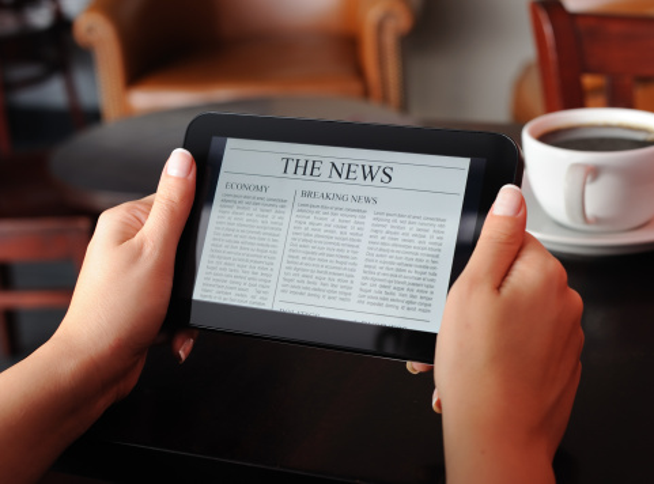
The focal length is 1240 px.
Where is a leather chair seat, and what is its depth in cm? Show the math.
Position in the image: (252, 71)
Endpoints: (129, 90), (355, 60)
Apparent size = √((355 − 129)² + (90 − 60)²) = 228 px
Physical size ≈ 47.8 cm
Depth = focal length × physical size ÷ apparent size = 1240 × 47.8 ÷ 228 = 260.0 cm
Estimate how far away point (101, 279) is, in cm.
86.8
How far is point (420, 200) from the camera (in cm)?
86.0
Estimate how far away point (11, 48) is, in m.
3.575
